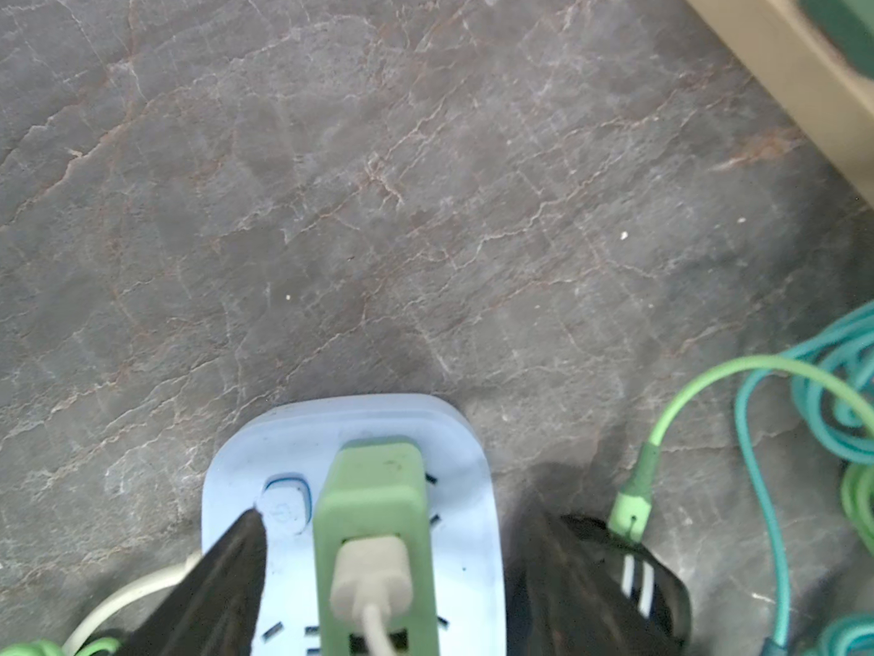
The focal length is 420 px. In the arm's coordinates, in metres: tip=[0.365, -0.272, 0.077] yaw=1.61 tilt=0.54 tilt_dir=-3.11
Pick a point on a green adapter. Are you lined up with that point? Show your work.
Green adapter: at (374, 512)
Spot straight below the gripper: (398, 523)
Error right in the picture ≈ -0.005 m
Error up in the picture ≈ 0.002 m
Picture right, in the arm's axes = (cos(yaw), sin(yaw)) = (cos(1.61), sin(1.61)) = (-0.039, 0.999)
Picture up, in the arm's axes = (-sin(yaw), cos(yaw)) = (-0.999, -0.039)
Move = error right * picture right + error up * picture up = -0.005 * (-0.039, 0.999) + 0.002 * (-0.999, -0.039) = (-0.002, -0.005) m
Target = tip + move = (0.365, -0.272) + (-0.002, -0.005) = (0.363, -0.277) m
Distance to move = sqrt((-0.002)^2 + (-0.005)^2) = 0.005 m
Lined up (within 0.02 m)? 0.005 < 0.02, so yes
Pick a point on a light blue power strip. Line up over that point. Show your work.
Light blue power strip: at (477, 492)
Spot straight below the gripper: (398, 523)
Error right in the picture ≈ 0.027 m
Error up in the picture ≈ -0.010 m, ignoring height (the point only appears above the landing spot because of the viewpoint)
Picture right, in the arm's axes = (cos(yaw), sin(yaw)) = (cos(1.61), sin(1.61)) = (-0.039, 0.999)
Picture up, in the arm's axes = (-sin(yaw), cos(yaw)) = (-0.999, -0.039)
Move = error right * picture right + error up * picture up = 0.027 * (-0.039, 0.999) + (-0.010) * (-0.999, -0.039) = (0.009, 0.027) m
Target = tip + move = (0.365, -0.272) + (0.009, 0.027) = (0.374, -0.245) m
Distance to move = sqrt(0.009^2 + 0.027^2) = 0.028 m
Lined up already (within 0.02 m)? 0.028 >= 0.02, so no
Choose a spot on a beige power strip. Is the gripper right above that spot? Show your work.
Beige power strip: at (812, 73)
Spot straight below the gripper: (398, 523)
Error right in the picture ≈ 0.148 m
Error up in the picture ≈ 0.124 m
Picture right, in the arm's axes = (cos(yaw), sin(yaw)) = (cos(1.61), sin(1.61)) = (-0.039, 0.999)
Picture up, in the arm's axes = (-sin(yaw), cos(yaw)) = (-0.999, -0.039)
Move = error right * picture right + error up * picture up = 0.148 * (-0.039, 0.999) + 0.124 * (-0.999, -0.039) = (-0.130, 0.143) m
Target = tip + move = (0.365, -0.272) + (-0.130, 0.143) = (0.235, -0.129) m
Distance to move = sqrt((-0.130)^2 + 0.143^2) = 0.193 m
Lined up (within 0.02 m)? 0.193 >= 0.02, so no
